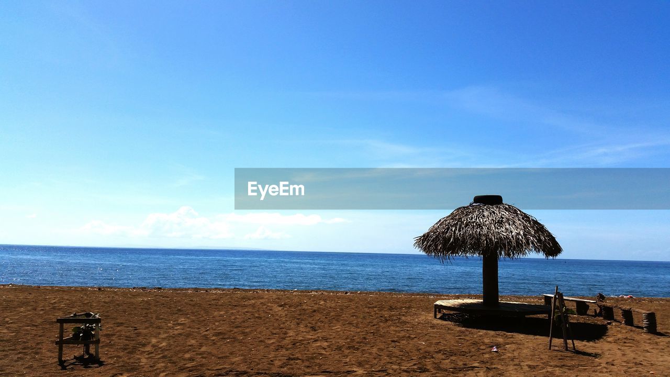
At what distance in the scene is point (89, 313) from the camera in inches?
333

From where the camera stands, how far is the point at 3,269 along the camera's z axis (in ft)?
216

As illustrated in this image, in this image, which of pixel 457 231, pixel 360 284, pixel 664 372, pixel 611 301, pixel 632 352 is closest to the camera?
pixel 664 372

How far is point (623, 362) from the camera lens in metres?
8.27

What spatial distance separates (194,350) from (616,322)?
13.3 metres

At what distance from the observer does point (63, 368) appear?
7387mm

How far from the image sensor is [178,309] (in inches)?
580

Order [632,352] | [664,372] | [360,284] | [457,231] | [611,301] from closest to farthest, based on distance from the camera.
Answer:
1. [664,372]
2. [632,352]
3. [457,231]
4. [611,301]
5. [360,284]

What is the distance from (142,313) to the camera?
13.7m

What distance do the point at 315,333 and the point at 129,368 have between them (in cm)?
490

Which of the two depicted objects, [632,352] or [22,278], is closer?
[632,352]

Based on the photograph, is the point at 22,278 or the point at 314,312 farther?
the point at 22,278

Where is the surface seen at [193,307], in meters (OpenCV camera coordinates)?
(-5.46, 4.59, 15.36)

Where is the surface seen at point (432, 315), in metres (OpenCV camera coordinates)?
(3.52, 4.59, 14.35)

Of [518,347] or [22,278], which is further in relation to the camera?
[22,278]

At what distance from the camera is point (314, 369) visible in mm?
7598

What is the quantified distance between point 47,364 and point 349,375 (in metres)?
5.79

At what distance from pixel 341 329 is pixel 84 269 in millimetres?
76323

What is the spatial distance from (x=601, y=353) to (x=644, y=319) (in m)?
3.99

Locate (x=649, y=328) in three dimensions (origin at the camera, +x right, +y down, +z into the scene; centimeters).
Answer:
(912, 405, 1153)

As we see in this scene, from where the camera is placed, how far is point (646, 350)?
939cm

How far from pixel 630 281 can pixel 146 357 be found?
7631 centimetres

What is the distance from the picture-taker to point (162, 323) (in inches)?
474
